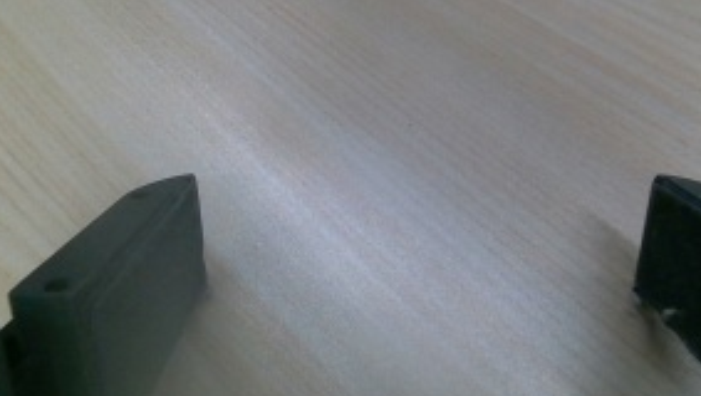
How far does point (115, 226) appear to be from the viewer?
0.075 meters

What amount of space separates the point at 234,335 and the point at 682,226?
77mm

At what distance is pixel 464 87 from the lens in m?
0.124

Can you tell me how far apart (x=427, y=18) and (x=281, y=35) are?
3.7 cm

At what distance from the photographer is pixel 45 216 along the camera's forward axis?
11.3 centimetres

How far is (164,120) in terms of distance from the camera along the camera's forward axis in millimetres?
123

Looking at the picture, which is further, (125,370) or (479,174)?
(479,174)

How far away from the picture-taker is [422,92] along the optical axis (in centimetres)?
12.3

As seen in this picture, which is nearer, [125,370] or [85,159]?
[125,370]

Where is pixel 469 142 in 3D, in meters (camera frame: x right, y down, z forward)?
(0.026, -0.012, 0.117)

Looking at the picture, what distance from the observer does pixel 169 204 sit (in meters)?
0.082

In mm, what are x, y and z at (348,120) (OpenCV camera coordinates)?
(0, -18, 121)

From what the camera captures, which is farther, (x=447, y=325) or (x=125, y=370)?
(x=447, y=325)

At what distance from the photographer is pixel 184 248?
8.5 cm

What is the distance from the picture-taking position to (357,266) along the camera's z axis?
10.6cm

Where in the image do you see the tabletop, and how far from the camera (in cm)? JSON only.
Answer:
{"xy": [407, 63], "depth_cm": 12.8}

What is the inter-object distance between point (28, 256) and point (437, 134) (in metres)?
0.087
